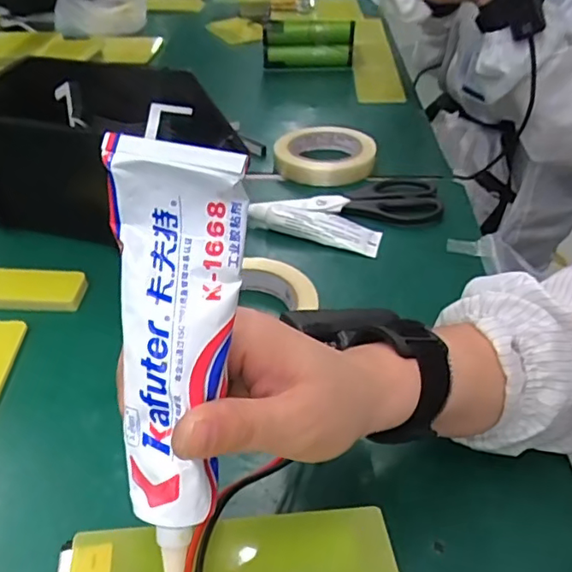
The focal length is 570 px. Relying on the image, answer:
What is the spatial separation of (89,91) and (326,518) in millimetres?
486

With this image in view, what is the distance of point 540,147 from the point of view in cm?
73.9

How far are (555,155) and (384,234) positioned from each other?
0.307 meters

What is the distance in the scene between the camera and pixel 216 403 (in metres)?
0.194

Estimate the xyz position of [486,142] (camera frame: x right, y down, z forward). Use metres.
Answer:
(0.310, -0.221, 0.944)

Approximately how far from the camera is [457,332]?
1.057 feet

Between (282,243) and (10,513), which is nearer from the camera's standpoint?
(10,513)

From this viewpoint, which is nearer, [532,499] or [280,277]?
[532,499]

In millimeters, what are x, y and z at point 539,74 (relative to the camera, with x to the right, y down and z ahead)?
(292, -242, 711)

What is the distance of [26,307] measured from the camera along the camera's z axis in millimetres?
459

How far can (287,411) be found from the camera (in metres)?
0.212

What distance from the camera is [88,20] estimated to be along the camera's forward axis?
1010 mm

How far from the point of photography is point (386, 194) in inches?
23.54

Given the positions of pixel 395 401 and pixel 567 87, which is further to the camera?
pixel 567 87

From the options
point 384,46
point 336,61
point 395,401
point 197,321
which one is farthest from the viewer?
point 384,46

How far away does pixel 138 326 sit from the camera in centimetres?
18.8

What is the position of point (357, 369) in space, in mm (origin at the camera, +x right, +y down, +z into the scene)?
(31, 38, 252)

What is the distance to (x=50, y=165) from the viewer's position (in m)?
0.535

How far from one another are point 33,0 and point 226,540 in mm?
1296

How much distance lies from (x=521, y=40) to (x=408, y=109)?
0.162m

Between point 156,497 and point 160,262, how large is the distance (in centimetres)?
8.4

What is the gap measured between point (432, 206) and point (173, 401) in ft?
1.474

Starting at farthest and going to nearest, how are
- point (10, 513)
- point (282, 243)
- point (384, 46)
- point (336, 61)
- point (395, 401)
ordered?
point (384, 46), point (336, 61), point (282, 243), point (10, 513), point (395, 401)
